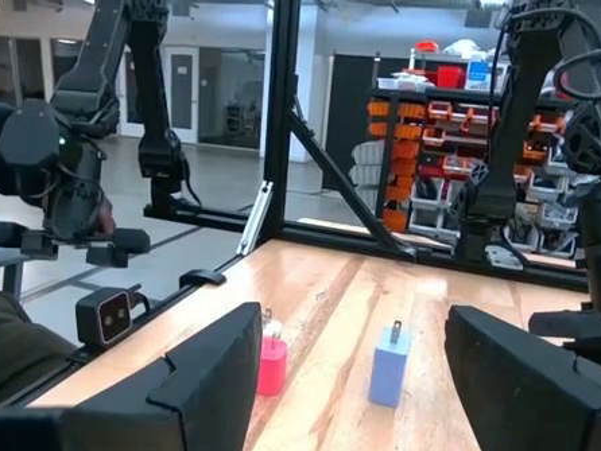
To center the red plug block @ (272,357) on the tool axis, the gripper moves 4.2 centimeters left and 17.2 centimeters down.
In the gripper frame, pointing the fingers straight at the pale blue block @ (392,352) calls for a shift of 6.1 centimeters right and 16.2 centimeters down.
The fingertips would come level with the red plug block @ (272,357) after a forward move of 22.9 centimeters.
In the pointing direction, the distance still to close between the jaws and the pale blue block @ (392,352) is 22.1 centimeters.
